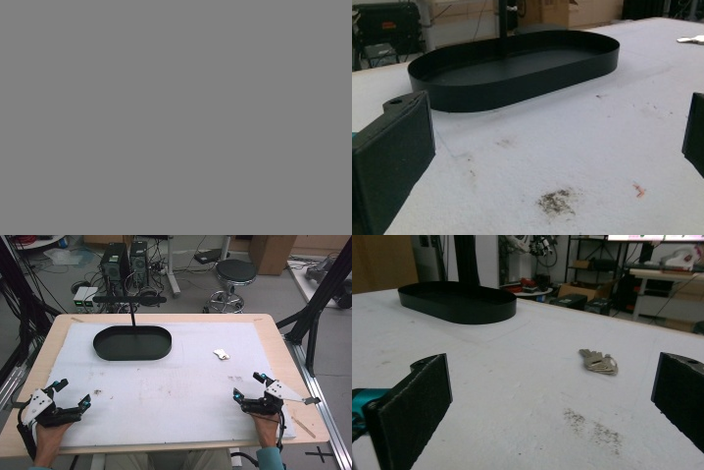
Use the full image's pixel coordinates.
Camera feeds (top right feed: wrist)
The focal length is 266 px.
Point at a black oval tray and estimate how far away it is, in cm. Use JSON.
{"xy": [517, 66], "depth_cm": 38.8}
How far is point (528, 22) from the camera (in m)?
2.420
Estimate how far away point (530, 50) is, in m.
0.444
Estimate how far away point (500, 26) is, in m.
0.402
